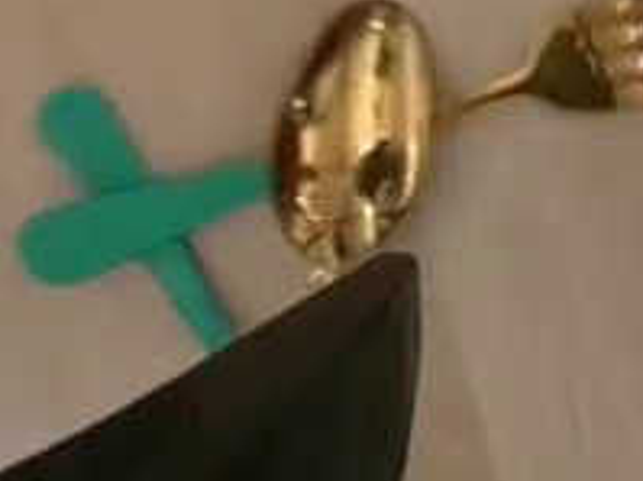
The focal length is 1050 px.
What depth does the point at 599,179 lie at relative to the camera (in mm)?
207

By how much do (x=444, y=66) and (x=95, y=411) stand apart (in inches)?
4.72

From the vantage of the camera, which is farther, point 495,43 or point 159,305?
point 159,305

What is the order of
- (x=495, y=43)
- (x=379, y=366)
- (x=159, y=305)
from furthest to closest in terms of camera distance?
(x=159, y=305) → (x=495, y=43) → (x=379, y=366)

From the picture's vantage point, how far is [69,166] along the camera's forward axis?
257 mm

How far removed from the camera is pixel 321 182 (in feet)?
0.72

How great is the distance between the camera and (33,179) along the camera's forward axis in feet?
0.86

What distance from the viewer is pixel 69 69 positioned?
0.25 m

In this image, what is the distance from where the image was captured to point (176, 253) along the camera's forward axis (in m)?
0.25

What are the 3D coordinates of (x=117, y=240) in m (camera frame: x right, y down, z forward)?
(-0.044, -0.001, 0.254)

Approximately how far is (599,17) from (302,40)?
0.211 ft

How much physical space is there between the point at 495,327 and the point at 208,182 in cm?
7.0

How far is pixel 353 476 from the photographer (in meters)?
0.09

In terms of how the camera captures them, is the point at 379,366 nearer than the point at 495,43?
Yes

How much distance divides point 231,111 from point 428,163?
47 mm

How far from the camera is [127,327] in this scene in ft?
0.86

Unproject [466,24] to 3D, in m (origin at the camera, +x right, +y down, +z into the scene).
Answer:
(0.029, -0.044, 0.211)

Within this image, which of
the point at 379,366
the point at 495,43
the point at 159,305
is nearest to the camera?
the point at 379,366

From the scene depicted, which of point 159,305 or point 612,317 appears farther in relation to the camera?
point 159,305

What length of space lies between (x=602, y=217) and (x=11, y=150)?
13.7 cm

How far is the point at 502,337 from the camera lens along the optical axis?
225 mm

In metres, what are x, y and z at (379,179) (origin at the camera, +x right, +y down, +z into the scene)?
(0.012, -0.012, 0.215)

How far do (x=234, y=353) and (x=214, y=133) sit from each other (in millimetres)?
159
